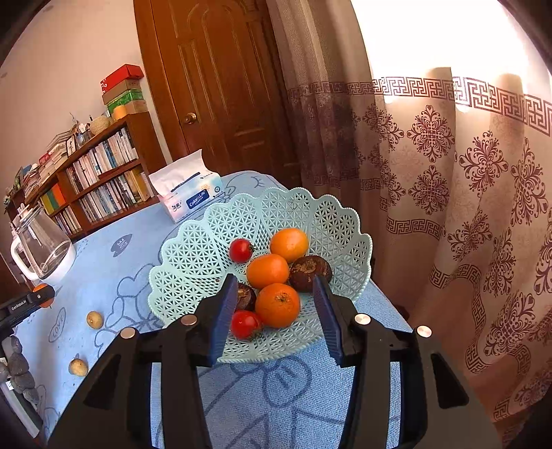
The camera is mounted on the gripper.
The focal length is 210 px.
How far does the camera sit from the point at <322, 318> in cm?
Around 9.3 cm.
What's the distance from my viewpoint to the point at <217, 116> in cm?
It's 108.9 cm away.
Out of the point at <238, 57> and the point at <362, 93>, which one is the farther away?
Looks like the point at <238, 57>.
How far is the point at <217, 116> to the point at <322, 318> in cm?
I get 125.6 cm.
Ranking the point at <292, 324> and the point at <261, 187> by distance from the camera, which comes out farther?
That would be the point at <261, 187>.
